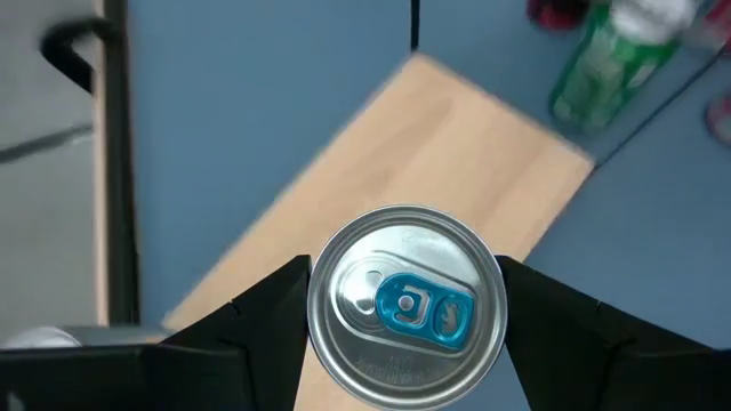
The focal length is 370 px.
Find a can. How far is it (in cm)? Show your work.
Position in the image: (628, 45)
Edge pixels: (582, 39), (651, 73)
Size in the image = sqrt((651 - 582)^2 + (73 - 39)^2) = 77 px
Physical size ≈ 6.0 cm
Depth = focal length * physical size / size in the image = 370 * 6.0 / 77 = 28.8 cm
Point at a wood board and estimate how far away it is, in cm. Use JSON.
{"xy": [438, 148], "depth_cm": 34.4}
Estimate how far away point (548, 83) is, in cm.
40.6
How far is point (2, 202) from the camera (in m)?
1.191
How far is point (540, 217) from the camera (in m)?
0.312
